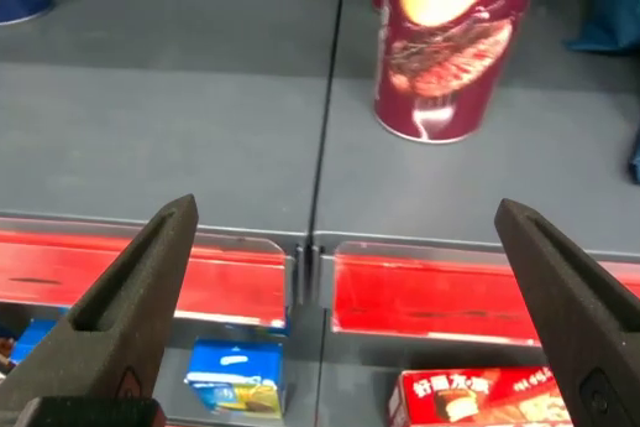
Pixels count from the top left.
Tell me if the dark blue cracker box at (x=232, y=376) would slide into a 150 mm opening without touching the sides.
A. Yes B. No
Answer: A
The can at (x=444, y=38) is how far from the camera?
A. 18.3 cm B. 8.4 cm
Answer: A
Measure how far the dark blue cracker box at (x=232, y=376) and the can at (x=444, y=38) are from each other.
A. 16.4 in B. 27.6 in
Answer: A
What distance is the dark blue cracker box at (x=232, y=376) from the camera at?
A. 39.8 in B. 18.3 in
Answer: B
